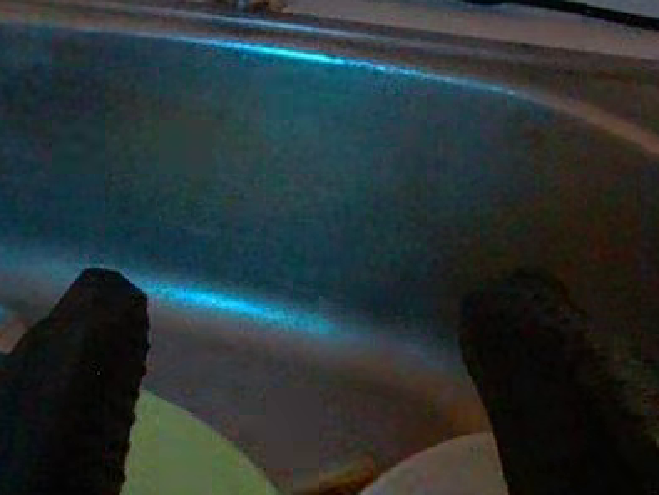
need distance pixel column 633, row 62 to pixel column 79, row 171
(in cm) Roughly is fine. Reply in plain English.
Pixel column 79, row 171 lies at a distance from pixel column 633, row 62 of about 30 cm.

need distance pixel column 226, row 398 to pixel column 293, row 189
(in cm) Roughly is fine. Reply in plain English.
Pixel column 293, row 189 lies at a distance from pixel column 226, row 398 of about 12 cm.

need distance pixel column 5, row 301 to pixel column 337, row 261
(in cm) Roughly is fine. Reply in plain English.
Pixel column 337, row 261 lies at a distance from pixel column 5, row 301 of about 21 cm.

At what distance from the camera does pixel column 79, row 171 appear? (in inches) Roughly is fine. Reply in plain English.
Relative to the camera, pixel column 79, row 171 sits at a depth of 15 in.

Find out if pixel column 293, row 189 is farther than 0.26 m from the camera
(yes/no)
yes

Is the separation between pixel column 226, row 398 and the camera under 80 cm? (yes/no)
yes

